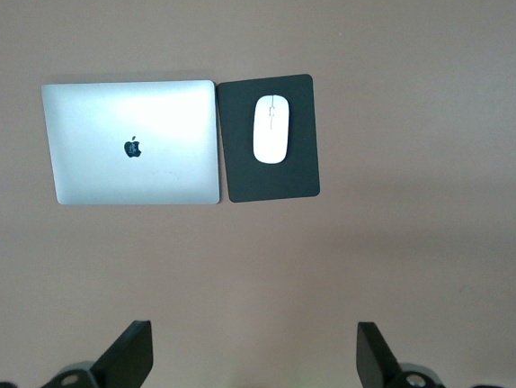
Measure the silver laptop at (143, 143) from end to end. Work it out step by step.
True size ≈ 30.5 cm
Edge pixels: (50, 146), (217, 141)
Size in the image = √((217 - 50)² + (146 - 141)²) = 167 px
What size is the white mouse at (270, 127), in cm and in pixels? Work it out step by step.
True size ≈ 11.4 cm
Edge pixels: (269, 163), (272, 95)
Size in the image = √((272 - 269)² + (163 - 95)²) = 68 px
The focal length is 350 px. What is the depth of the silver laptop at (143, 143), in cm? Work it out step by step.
Distance from the camera = focal length × true size / size in the image = 350 × 30.5 / 167 = 63.9 cm
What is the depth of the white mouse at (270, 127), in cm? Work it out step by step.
Distance from the camera = focal length × true size / size in the image = 350 × 11.4 / 68 = 58.7 cm
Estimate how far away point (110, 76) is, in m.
0.596
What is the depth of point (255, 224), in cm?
64.0
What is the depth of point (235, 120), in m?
0.602
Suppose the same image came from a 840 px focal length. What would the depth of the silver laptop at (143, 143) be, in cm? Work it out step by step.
Distance from the camera = focal length × true size / size in the image = 840 × 30.5 / 167 = 153.4 cm
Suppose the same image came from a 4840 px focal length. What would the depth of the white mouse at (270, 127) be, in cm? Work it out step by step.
Distance from the camera = focal length × true size / size in the image = 4840 × 11.4 / 68 = 811.4 cm
